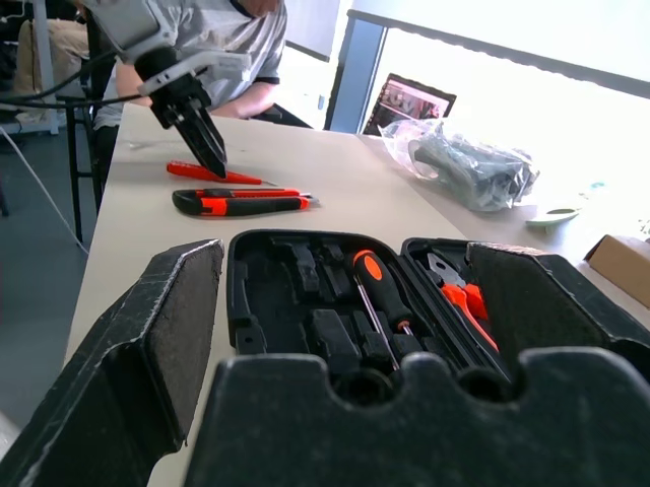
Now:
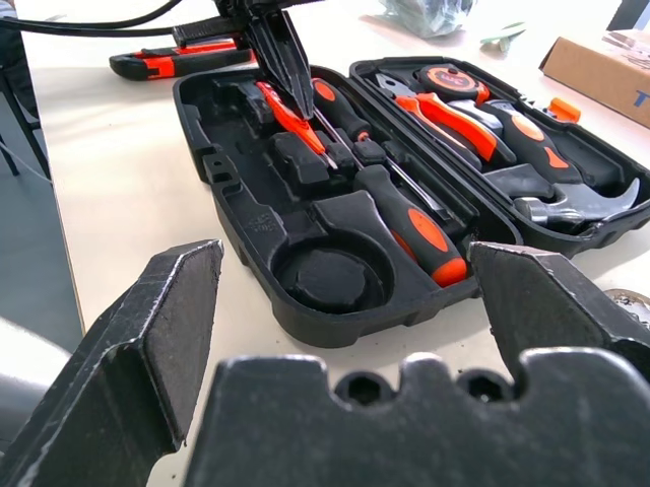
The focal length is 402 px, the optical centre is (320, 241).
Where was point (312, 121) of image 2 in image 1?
[355, 299]
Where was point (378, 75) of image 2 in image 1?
[429, 255]
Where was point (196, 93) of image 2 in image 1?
[250, 249]
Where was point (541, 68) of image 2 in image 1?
[587, 259]
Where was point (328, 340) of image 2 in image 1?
out of view
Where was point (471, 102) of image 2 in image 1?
hidden
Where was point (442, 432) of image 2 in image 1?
on the gripper
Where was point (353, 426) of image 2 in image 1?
on the gripper
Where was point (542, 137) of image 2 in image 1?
hidden
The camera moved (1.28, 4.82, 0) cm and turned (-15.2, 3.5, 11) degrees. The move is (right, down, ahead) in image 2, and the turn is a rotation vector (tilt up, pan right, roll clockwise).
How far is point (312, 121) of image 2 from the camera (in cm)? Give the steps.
In image 1: (355, 299)
Lens distortion: small
Corrected for the turn = (355, 299) rotated by (15.2, -3.5, -11) degrees = (330, 187)
Disparity in y = 187 - 121 = 66 px
Pixels from centre = 187 - 241 = -54 px
Depth = (focal length · move down - pixels from centre · move ahead) / disparity = (402 · 4.82 - (-54) · 0) / 66 = (1937.64 - 0) / 66 = 1937.64 / 66 = 29.4 cm
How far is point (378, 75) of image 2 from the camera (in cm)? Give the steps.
In image 1: (429, 255)
Lens distortion: small
Corrected for the turn = (429, 255) rotated by (15.2, -3.5, -11) degrees = (396, 128)
Disparity in y = 128 - 75 = 53 px
Pixels from centre = 128 - 241 = -113 px
Depth = (focal length · move down - pixels from centre · move ahead) / disparity = (402 · 4.82 - (-113) · 0) / 53 = (1937.64 - 0) / 53 = 1937.64 / 53 = 36.6 cm
